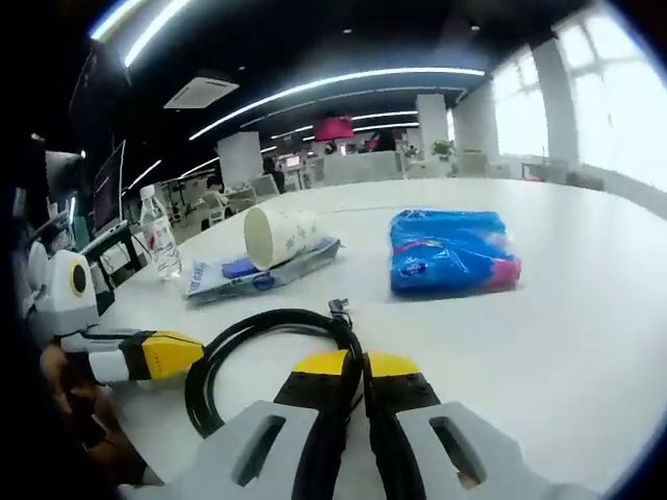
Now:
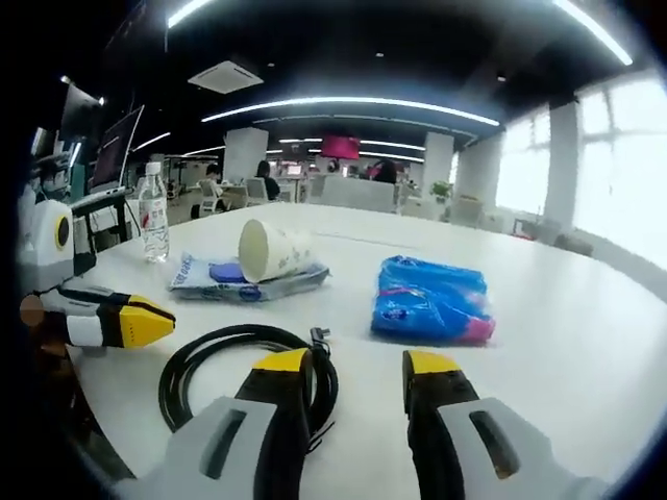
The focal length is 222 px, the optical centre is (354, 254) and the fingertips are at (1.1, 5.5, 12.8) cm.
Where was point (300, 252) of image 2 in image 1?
[306, 229]
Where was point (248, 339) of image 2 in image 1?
[268, 326]
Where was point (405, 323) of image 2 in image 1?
[426, 277]
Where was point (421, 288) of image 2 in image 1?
[437, 238]
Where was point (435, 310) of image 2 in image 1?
[455, 258]
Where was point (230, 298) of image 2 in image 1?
[246, 291]
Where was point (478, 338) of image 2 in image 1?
[506, 280]
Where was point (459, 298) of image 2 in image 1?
[478, 242]
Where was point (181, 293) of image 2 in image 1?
[198, 299]
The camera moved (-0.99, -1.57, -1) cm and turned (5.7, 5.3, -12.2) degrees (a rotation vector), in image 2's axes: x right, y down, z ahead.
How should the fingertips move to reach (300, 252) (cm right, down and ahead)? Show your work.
Match in image 1: (306, 229)
Lens distortion: too large to triangulate
Depth by eye ≈ 25.7 cm
Right of the camera = (x - centre x) × depth / focal length = (300 - 354) × 25.7 / 222 = -6.3 cm
Down from the camera = (y - centre y) × depth / focal length = (252 - 254) × 25.7 / 222 = -0.2 cm
Offset = (right, down, depth) - fingertips = (-6.3, -0.2, 25.7) - (1.1, 5.5, 12.8) = (-7.4, -5.7, 12.9) cm
Between the fingers? no
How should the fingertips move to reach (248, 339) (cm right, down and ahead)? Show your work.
Match in image 1: (268, 326)
Lens distortion: too large to triangulate
Depth by eye ≈ 16.6 cm
Right of the camera ≈ -9.2 cm
Down from the camera ≈ 7.3 cm
Offset = (right, down, depth) - fingertips = (-9.2, 7.3, 16.6) - (1.1, 5.5, 12.8) = (-10.3, 1.8, 3.8) cm
Between the fingers? no
